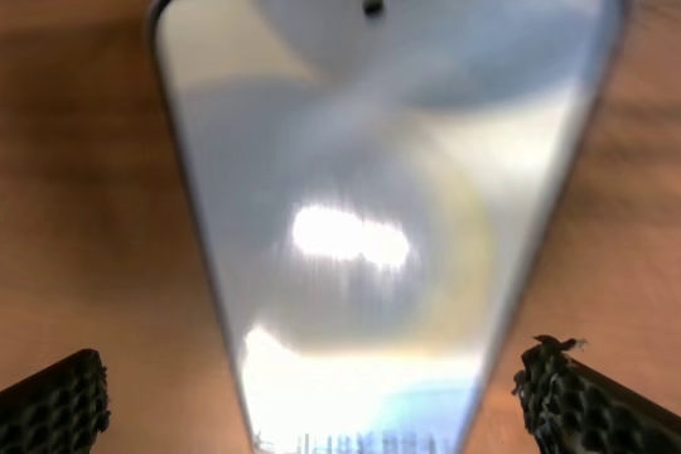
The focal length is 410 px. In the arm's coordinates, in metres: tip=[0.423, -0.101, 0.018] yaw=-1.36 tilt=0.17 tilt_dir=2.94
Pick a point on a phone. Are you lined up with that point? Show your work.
Phone: pixel (378, 119)
Going straight down, the gripper lands at: (305, 296)
Offset right in the picture ≈ 0.014 m
Offset up in the picture ≈ 0.052 m
Picture right, in the arm's axes = (cos(yaw), sin(yaw)) = (cos(-1.36), sin(-1.36)) = (0.209, -0.978)
Picture up, in the arm's axes = (-sin(yaw), cos(yaw)) = (0.978, 0.209)
Move = offset right × picture right + offset up × picture up = 0.014 × (0.209, -0.978) + 0.052 × (0.978, 0.209) = (0.054, -0.003) m
New position = tip + move = (0.423, -0.101) + (0.054, -0.003) = (0.477, -0.104) m
Distance to move = √(0.054² + (-0.003)²) = 0.054 m
Lined up (within 0.02 m)? 0.054 ≥ 0.02, so no
